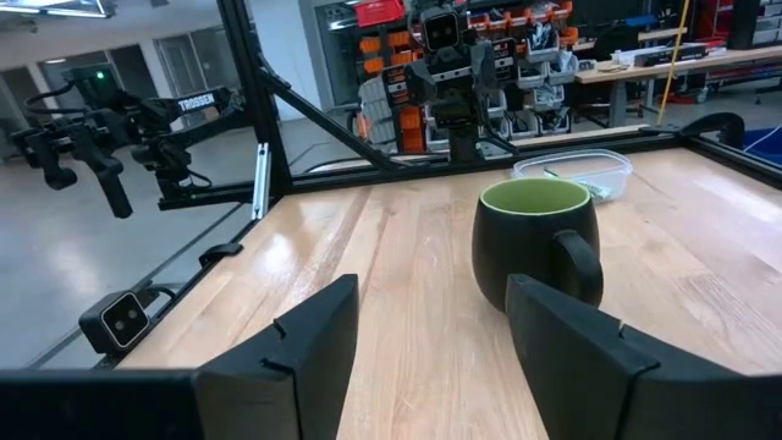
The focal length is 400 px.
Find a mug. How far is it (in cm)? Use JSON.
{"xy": [535, 236], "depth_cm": 28.4}
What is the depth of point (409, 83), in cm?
54.0
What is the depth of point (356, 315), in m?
0.099
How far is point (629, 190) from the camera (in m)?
0.544
